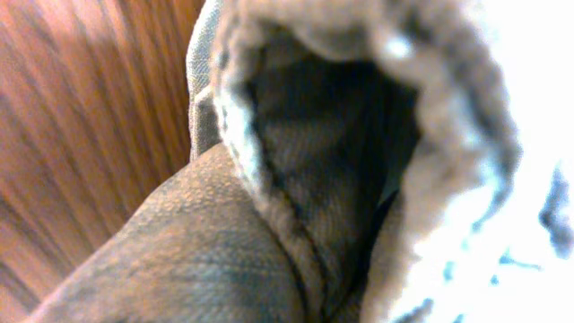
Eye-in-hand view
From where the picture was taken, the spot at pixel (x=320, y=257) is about 2.9 inches away.
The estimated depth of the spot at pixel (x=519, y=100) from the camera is 1.9 inches.
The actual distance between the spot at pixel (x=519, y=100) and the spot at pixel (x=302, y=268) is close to 2.2 inches.
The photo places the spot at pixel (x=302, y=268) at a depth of 2.8 inches.
